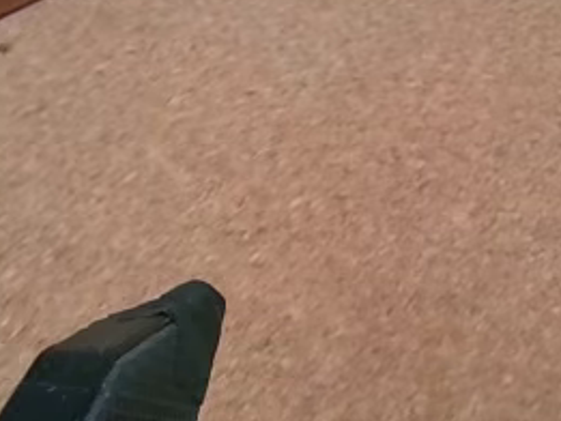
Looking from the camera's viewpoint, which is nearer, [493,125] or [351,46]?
[493,125]

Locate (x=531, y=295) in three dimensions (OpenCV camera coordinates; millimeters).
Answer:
(55, 19, 179)

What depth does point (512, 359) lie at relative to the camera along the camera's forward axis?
6.65 inches

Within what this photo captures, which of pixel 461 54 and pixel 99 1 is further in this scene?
pixel 99 1

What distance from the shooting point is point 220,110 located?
0.796 feet

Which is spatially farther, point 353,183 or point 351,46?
point 351,46

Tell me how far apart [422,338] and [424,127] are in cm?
6.7

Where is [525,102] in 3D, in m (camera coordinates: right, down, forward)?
(0.066, -0.029, 0.223)

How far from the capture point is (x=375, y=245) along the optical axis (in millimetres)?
198

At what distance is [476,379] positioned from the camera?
0.168 m

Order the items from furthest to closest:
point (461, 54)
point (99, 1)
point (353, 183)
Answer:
point (99, 1) → point (461, 54) → point (353, 183)

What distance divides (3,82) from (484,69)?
0.142 meters

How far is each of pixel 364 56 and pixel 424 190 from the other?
5.8cm

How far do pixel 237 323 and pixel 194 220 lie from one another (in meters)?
0.035

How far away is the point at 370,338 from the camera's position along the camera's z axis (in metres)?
0.180

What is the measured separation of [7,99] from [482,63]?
0.137m

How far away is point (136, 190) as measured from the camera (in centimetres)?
22.6

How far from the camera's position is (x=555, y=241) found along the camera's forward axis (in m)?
0.188

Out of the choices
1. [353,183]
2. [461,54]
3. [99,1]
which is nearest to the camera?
[353,183]

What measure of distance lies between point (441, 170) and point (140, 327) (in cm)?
13.3

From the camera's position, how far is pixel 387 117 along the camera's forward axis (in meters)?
0.228

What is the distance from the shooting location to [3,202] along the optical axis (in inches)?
9.14

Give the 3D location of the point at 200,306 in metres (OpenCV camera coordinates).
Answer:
(-0.009, 0.012, 0.104)
